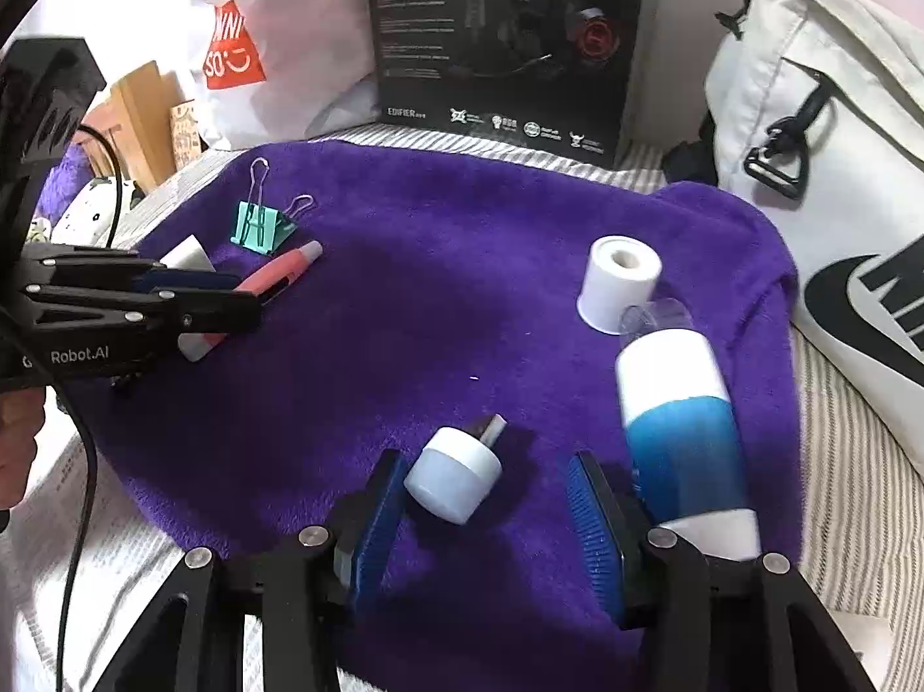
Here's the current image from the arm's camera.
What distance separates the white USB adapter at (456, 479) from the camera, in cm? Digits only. 10.8
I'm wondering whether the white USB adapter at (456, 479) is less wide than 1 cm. No.
